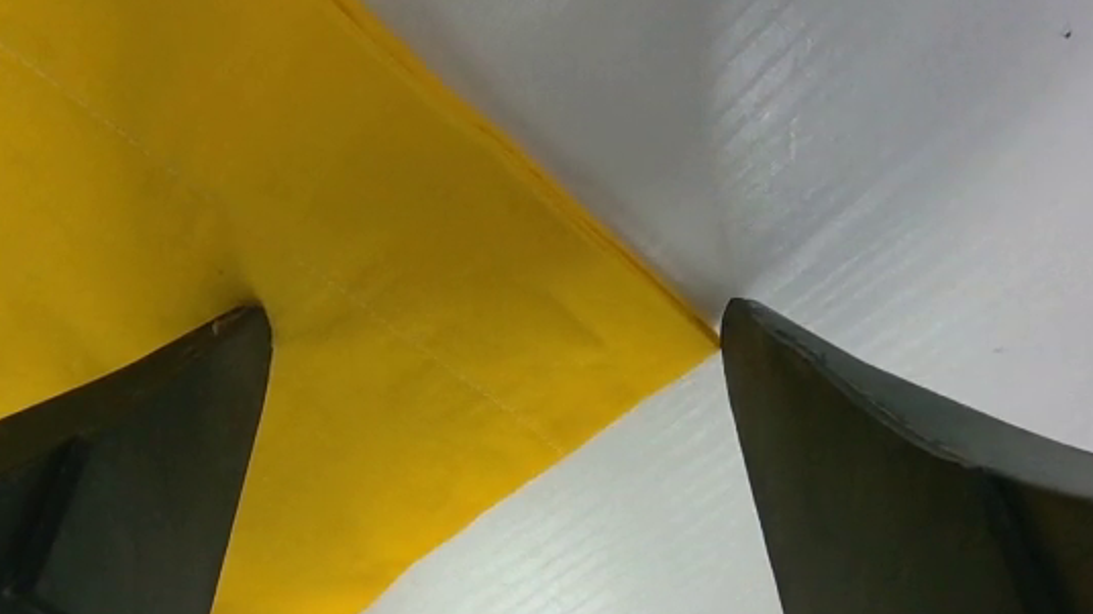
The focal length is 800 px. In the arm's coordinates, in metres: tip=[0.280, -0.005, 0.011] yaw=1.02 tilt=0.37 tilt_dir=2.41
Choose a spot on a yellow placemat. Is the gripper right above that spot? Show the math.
Yellow placemat: at (115, 119)
Where the gripper would land: (490, 319)
Offset right in the image ≈ -0.059 m
Offset up in the image ≈ 0.042 m
Image right, in the arm's axes = (cos(yaw), sin(yaw)) = (cos(1.02), sin(1.02)) = (0.523, 0.852)
Image up, in the arm's axes = (-sin(yaw), cos(yaw)) = (-0.852, 0.523)
Move = offset right · image right + offset up · image up = -0.059 · (0.523, 0.852) + 0.042 · (-0.852, 0.523) = (-0.067, -0.028) m
Target = tip + move = (0.280, -0.005) + (-0.067, -0.028) = (0.213, -0.033) m
Length of the move = √((-0.067)² + (-0.028)²) = 0.073 m
Lined up (within 0.02 m)? 0.073 ≥ 0.02, so no
